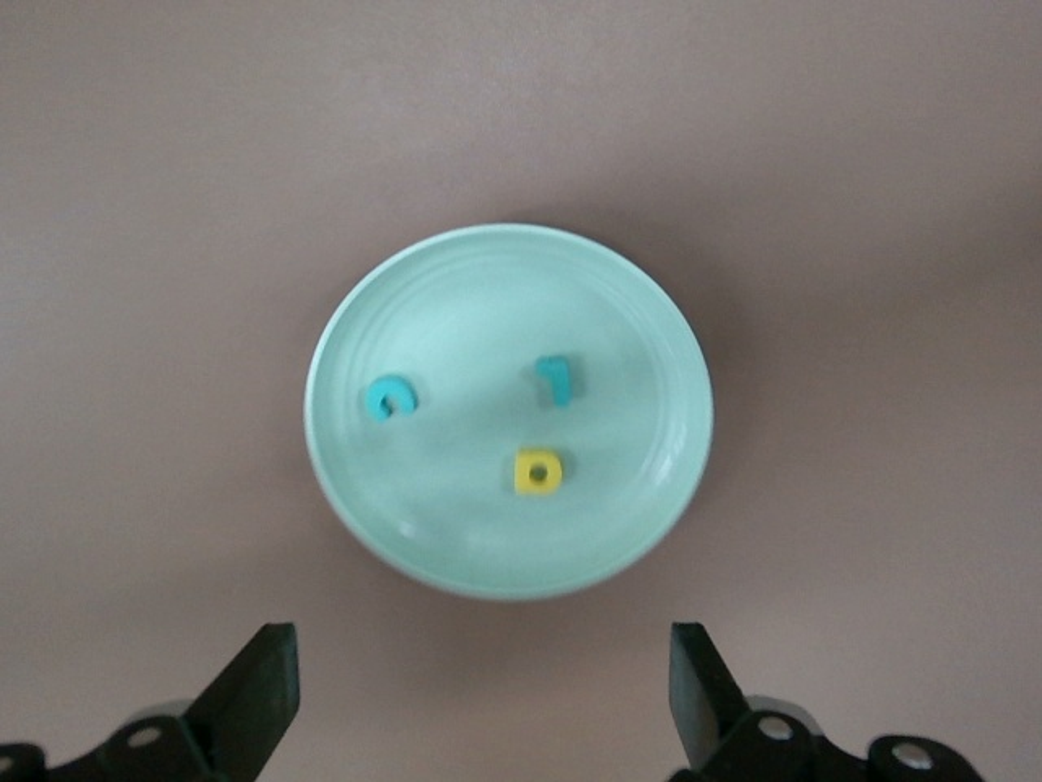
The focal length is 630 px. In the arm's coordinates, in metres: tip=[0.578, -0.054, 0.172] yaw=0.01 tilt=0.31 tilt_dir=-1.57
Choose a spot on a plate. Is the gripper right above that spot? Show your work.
Plate: at (446, 329)
Going straight down, the gripper lands at: (505, 392)
Offset right in the picture ≈ -0.028 m
Offset up in the picture ≈ 0.033 m
Picture right, in the arm's axes = (cos(yaw), sin(yaw)) = (cos(0.01), sin(0.01)) = (1.000, 0.010)
Picture up, in the arm's axes = (-sin(yaw), cos(yaw)) = (-0.010, 1.000)
Move = offset right × picture right + offset up × picture up = -0.028 × (1.000, 0.010) + 0.033 × (-0.010, 1.000) = (-0.028, 0.033) m
Target = tip + move = (0.578, -0.054) + (-0.028, 0.033) = (0.550, -0.021) m
Distance to move = √((-0.028)² + 0.033²) = 0.043 m
Lined up (within 0.02 m)? 0.043 ≥ 0.02, so no
